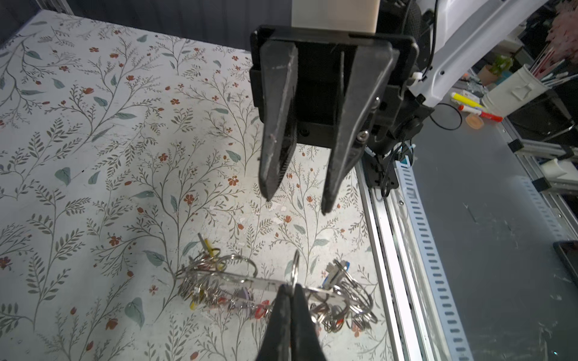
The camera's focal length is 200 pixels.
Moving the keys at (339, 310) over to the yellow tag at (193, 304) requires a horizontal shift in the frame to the left.
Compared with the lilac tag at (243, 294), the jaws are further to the right in the image.
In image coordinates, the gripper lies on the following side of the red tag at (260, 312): right.
